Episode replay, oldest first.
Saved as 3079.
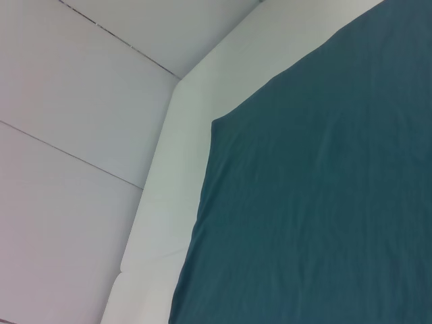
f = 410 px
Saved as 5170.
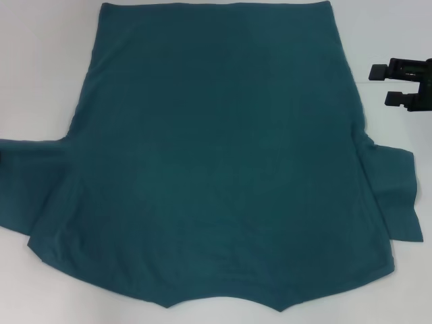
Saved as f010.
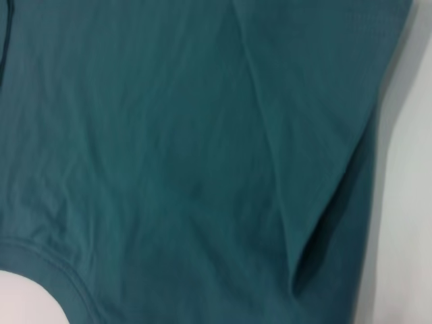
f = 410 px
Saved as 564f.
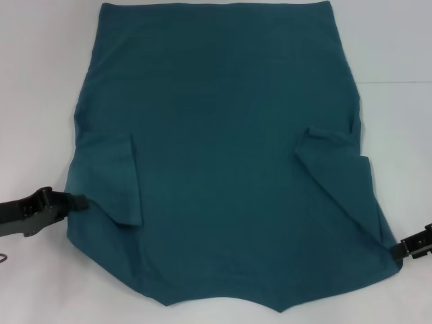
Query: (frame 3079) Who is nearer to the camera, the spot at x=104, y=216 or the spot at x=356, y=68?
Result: The spot at x=356, y=68
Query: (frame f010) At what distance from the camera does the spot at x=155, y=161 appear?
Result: 286 mm
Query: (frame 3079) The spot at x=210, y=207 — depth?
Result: 712 mm
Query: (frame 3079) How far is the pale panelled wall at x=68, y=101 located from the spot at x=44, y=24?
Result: 221 mm
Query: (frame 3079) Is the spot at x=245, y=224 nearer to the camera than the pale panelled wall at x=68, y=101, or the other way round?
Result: The spot at x=245, y=224
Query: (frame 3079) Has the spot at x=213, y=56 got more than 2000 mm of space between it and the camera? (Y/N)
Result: N
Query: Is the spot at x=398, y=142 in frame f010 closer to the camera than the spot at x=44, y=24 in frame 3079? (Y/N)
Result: Y
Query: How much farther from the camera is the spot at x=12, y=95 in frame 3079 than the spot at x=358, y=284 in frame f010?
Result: 769 mm
